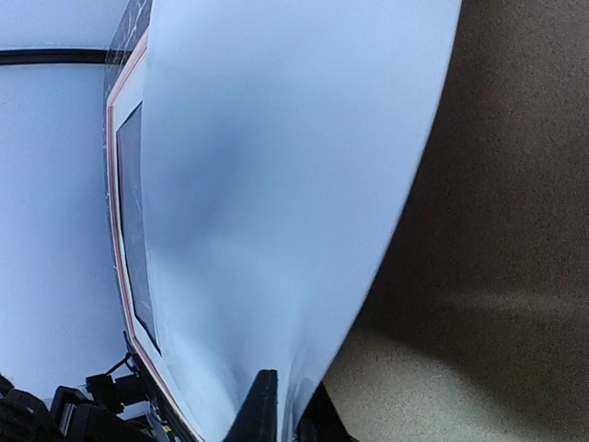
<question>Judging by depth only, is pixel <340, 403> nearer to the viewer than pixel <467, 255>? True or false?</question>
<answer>false</answer>
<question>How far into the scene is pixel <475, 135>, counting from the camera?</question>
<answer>I'd estimate 3.0 inches.</answer>
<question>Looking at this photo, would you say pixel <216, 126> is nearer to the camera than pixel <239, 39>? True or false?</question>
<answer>false</answer>
